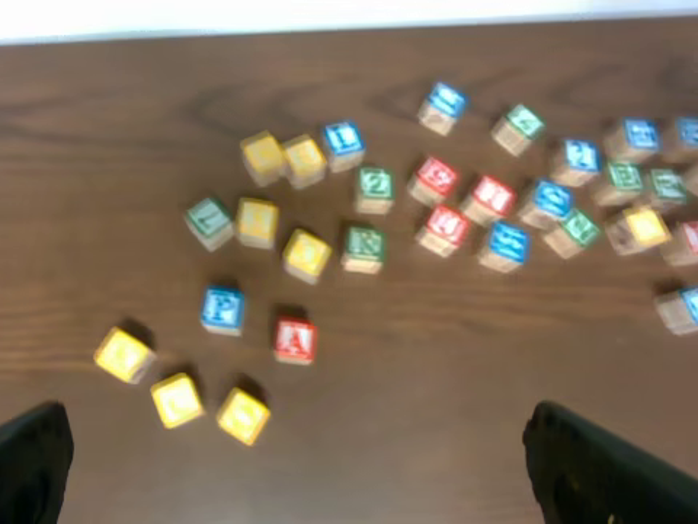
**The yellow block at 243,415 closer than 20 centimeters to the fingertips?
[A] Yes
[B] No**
B

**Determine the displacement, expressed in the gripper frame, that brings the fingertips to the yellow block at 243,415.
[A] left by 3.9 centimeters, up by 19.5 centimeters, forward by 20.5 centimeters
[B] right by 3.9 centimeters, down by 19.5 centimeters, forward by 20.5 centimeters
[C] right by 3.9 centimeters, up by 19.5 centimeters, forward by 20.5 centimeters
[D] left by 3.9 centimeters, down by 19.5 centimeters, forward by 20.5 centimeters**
D

